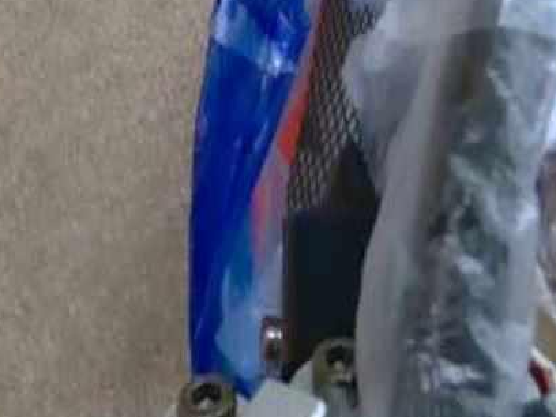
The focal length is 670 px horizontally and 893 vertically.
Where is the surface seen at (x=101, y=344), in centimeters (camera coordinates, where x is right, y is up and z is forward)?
(-9.2, -5.3, 35.4)

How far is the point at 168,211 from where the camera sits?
1.218ft

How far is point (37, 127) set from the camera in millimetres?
340

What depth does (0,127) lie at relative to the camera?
333 millimetres

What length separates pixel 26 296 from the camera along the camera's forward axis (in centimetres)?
33.9

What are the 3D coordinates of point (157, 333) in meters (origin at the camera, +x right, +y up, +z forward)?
(-0.065, -0.051, 0.366)

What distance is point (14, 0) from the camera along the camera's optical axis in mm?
337

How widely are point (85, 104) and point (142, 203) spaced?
0.049m

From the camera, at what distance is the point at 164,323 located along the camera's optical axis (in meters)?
0.368

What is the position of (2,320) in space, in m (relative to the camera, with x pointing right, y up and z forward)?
(-0.136, -0.041, 0.334)

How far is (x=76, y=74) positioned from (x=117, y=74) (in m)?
0.021

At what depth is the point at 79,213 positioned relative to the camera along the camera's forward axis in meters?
0.350

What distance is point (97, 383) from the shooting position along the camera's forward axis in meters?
0.352

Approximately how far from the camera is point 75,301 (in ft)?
1.145
